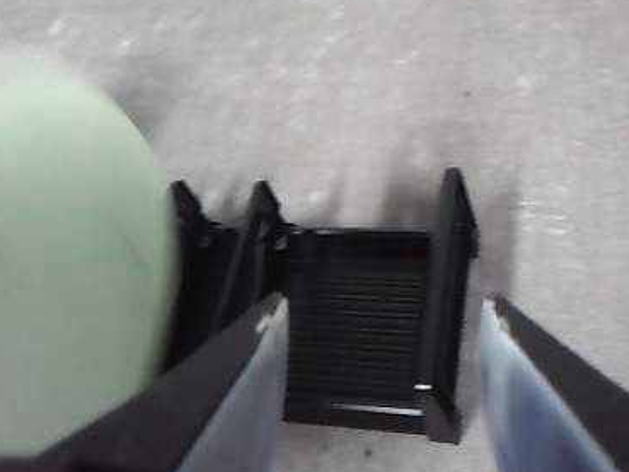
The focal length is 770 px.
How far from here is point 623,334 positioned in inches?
15.52

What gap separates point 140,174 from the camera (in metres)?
0.408

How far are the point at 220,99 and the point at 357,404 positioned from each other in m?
0.266

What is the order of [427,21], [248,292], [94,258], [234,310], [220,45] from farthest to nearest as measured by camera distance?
1. [220,45]
2. [427,21]
3. [248,292]
4. [234,310]
5. [94,258]

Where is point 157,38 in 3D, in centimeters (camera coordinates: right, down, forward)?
(-12.7, -16.1, 62.7)

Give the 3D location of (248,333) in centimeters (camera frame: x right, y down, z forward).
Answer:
(-0.9, 1.4, 11.3)

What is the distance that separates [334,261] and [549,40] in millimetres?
212

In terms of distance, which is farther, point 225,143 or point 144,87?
point 144,87

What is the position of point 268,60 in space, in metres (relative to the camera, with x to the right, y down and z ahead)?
(-0.035, -0.133, 0.575)

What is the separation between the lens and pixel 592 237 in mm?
425

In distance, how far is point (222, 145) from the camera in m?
0.547

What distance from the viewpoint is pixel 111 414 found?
0.092 metres

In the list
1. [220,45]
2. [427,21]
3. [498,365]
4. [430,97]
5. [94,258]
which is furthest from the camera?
[220,45]

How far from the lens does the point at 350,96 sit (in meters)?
0.533

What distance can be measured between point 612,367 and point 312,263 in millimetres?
180

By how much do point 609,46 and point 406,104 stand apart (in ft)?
0.457

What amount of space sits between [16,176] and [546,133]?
0.995 feet

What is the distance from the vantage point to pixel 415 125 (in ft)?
1.649

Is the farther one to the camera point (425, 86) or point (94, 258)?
point (425, 86)

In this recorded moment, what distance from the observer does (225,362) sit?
10.4 cm

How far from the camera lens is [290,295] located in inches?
18.21

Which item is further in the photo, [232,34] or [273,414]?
[232,34]

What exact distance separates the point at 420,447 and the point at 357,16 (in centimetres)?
32.2
